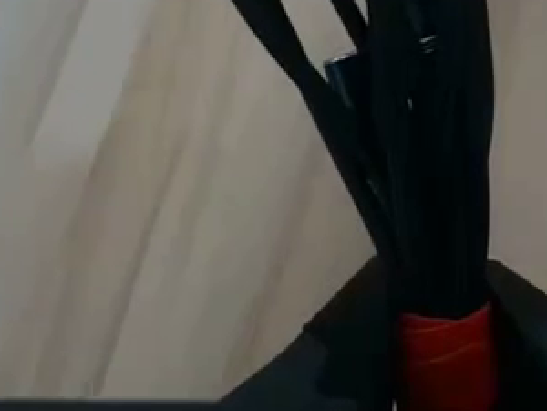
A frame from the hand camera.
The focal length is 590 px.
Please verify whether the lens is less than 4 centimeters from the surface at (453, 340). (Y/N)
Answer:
N
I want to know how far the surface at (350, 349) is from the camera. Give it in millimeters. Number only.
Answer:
70
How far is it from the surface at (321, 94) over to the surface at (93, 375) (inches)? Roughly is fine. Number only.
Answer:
4
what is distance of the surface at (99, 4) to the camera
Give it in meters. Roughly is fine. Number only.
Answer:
0.21
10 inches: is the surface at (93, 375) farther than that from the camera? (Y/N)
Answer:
N
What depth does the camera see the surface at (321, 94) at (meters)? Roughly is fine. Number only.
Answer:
0.09
